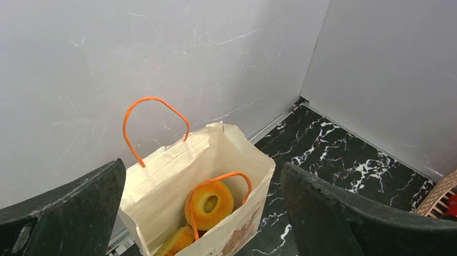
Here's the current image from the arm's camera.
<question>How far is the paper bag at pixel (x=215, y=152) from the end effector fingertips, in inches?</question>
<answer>12.8in.</answer>
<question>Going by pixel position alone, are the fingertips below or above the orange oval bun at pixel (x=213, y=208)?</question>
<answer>Above.</answer>
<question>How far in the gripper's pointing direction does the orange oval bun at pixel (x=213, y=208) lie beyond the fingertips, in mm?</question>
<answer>127mm.</answer>
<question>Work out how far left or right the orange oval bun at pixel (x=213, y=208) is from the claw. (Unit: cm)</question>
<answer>Right by 1.5cm.</answer>
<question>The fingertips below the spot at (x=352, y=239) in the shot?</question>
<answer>No.</answer>
